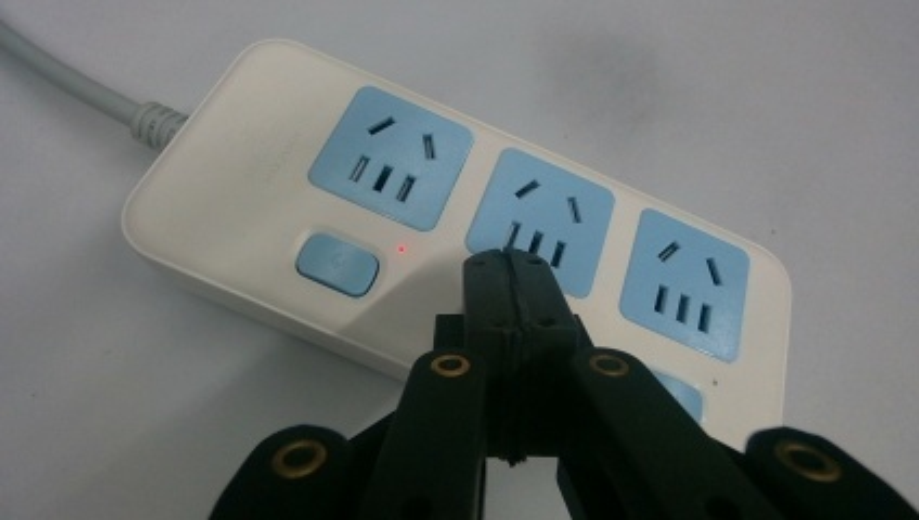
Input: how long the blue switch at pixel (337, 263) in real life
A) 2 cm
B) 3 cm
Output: A
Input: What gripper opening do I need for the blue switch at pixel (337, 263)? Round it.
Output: 1 cm
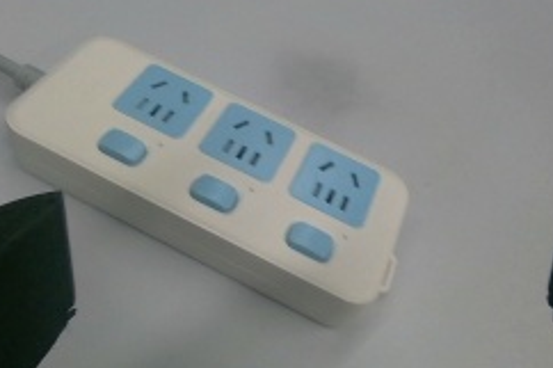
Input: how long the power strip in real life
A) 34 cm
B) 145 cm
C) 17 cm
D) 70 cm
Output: C
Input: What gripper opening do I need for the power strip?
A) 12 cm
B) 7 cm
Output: B
